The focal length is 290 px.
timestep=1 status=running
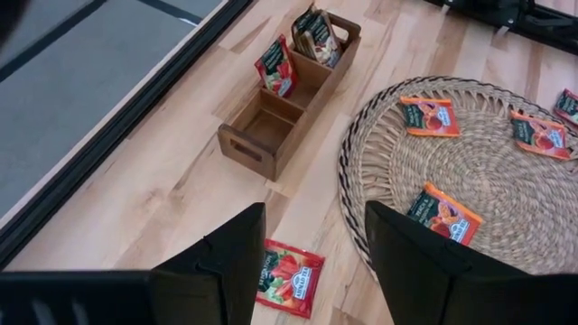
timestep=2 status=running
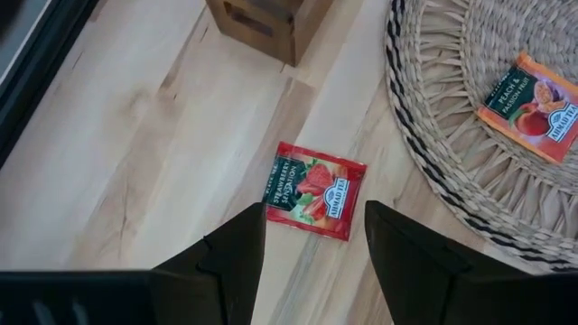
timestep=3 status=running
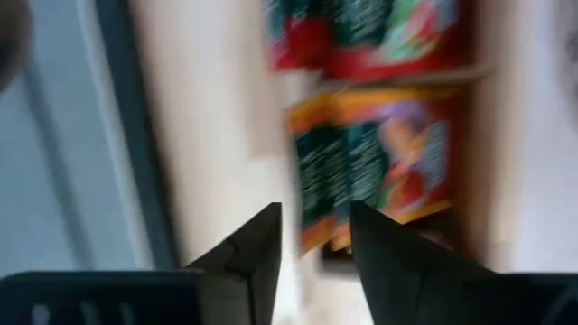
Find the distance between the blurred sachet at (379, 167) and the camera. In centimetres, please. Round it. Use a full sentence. In this image, the depth of the blurred sachet at (379, 167) is roughly 12 cm.
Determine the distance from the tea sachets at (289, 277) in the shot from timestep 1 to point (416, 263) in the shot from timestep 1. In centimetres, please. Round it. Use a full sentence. The direct distance between the tea sachets at (289, 277) in the shot from timestep 1 and point (416, 263) in the shot from timestep 1 works out to 25 cm.
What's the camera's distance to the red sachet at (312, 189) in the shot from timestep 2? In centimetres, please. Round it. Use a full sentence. The camera is separated from the red sachet at (312, 189) in the shot from timestep 2 by 24 cm.
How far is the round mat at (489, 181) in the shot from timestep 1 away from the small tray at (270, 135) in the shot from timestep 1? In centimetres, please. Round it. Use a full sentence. The small tray at (270, 135) in the shot from timestep 1 lies at a distance from the round mat at (489, 181) in the shot from timestep 1 of about 29 cm.
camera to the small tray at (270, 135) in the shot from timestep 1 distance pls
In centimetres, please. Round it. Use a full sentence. The camera sees the small tray at (270, 135) in the shot from timestep 1 at a depth of 38 cm.
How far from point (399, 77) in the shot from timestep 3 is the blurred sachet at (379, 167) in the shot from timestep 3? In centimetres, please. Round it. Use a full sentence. The real-world distance between the blurred sachet at (379, 167) in the shot from timestep 3 and point (399, 77) in the shot from timestep 3 is approximately 4 cm.
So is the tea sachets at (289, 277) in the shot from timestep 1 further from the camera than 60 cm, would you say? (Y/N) N
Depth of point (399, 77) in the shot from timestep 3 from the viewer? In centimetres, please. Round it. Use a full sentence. The depth of point (399, 77) in the shot from timestep 3 is 11 cm.
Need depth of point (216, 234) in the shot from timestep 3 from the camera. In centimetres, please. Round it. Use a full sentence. Point (216, 234) in the shot from timestep 3 lies at roughly 22 cm from the camera.
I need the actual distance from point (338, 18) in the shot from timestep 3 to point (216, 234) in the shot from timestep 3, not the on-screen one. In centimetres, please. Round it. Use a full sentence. A string stretched from point (338, 18) in the shot from timestep 3 to point (216, 234) in the shot from timestep 3 would measure 18 cm.
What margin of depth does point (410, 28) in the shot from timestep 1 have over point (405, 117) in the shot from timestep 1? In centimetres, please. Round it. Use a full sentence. The distance from the camera to point (410, 28) in the shot from timestep 1 minus the distance to point (405, 117) in the shot from timestep 1 comes out to 10 cm.
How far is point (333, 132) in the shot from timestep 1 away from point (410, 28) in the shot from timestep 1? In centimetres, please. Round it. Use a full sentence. Taking depth into account, point (333, 132) in the shot from timestep 1 and point (410, 28) in the shot from timestep 1 are 27 cm apart.
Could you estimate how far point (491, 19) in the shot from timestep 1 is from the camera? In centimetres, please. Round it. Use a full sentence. Relative to the camera, point (491, 19) in the shot from timestep 1 sits at a depth of 50 cm.
